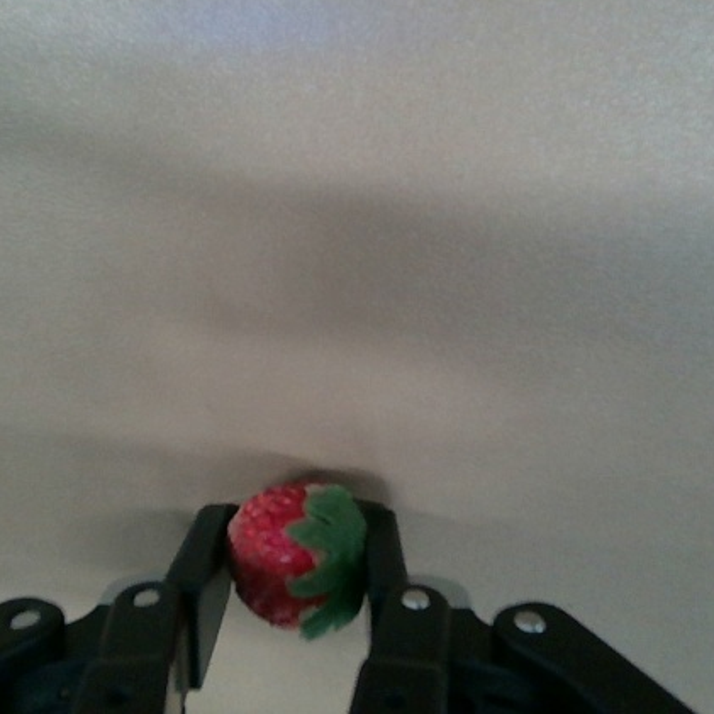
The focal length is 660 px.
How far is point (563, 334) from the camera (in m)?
0.140
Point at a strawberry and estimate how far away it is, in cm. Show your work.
Pixel: (295, 540)
Edge pixels: (296, 484), (296, 626)
Apparent span = 626 - 484 = 142 px
Real span ≈ 2.7 cm
Depth = focal length × real span / apparent span = 660 × 2.7 / 142 = 12.5 cm
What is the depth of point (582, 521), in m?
0.155
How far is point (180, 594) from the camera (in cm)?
12.1
